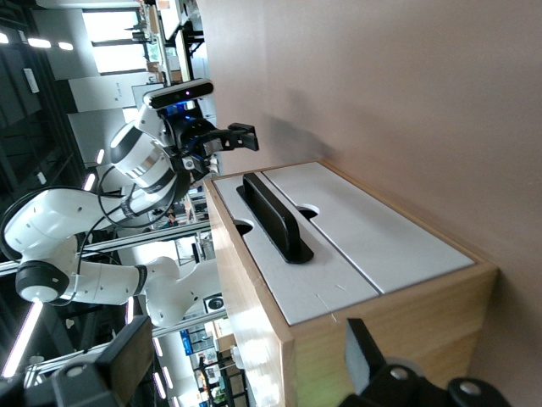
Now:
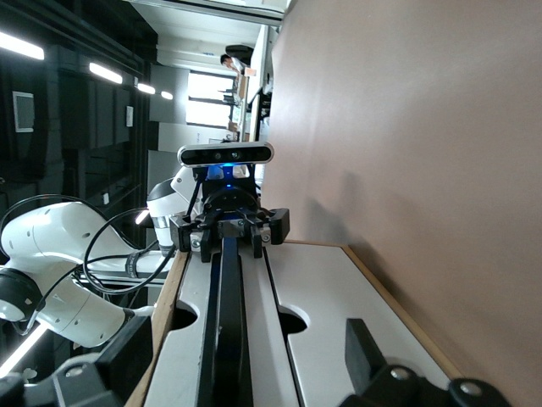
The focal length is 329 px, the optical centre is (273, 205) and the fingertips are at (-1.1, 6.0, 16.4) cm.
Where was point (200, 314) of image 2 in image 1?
[253, 223]
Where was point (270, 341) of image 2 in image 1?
[301, 224]
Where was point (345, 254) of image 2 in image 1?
[321, 165]
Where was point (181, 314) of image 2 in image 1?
[239, 227]
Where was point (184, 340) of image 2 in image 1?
[254, 236]
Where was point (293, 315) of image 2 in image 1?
[306, 209]
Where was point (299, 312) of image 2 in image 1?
[309, 207]
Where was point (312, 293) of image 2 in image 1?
[312, 194]
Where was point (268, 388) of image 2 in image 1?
[314, 243]
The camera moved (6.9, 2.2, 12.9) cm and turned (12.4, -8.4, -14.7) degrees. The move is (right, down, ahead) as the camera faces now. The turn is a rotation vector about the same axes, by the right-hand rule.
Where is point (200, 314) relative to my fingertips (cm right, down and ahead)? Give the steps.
Match in image 1: (253, 223)
Lens distortion: small
With the camera's turn undone = (253, 223) rotated by (-12.4, 8.4, 14.7) degrees = (288, 296)
Shift in x = 288 - 200 = 88 px
Pixels from centre = 288 - 273 = 15 px
Depth = (focal length * move right - pixels from centre * move ahead) / shift = (329 * 6.9 - 15 * 12.9) / 88 = (2270.1 - 193.5) / 88 = 2076.6 / 88 = 23.6 cm
Right of the camera = (x - centre x) * depth / focal length = (200 - 273) * 23.6 / 329 = -5.2 cm
Down from the camera = (y - centre y) * depth / focal length = (314 - 205) * 23.6 / 329 = 7.8 cm
From the fingertips = (right, down, depth) - fingertips = (-5.2, 7.8, 23.6) - (-1.1, 6.0, 16.4) = (-4.1, 1.8, 7.2) cm
Is that point where the fingertips would close? no
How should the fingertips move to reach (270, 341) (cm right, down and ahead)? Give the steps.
Match in image 1: (301, 224)
Lens distortion: small
With the camera's turn undone = (301, 224) rotated by (-12.4, 8.4, 14.7) degrees = (337, 312)
Shift in x = 337 - 270 = 67 px
Pixels from centre = 337 - 273 = 64 px
Depth = (focal length * move right - pixels from centre * move ahead) / shift = (329 * 6.9 - 64 * 12.9) / 67 = (2270.1 - 825.6) / 67 = 1444.5 / 67 = 21.6 cm
Right of the camera = (x - centre x) * depth / focal length = (270 - 273) * 21.6 / 329 = -0.2 cm
Down from the camera = (y - centre y) * depth / focal length = (341 - 205) * 21.6 / 329 = 8.9 cm
From the fingertips = (right, down, depth) - fingertips = (-0.2, 8.9, 21.6) - (-1.1, 6.0, 16.4) = (0.9, 2.9, 5.2) cm
Is that point where the fingertips would close? no
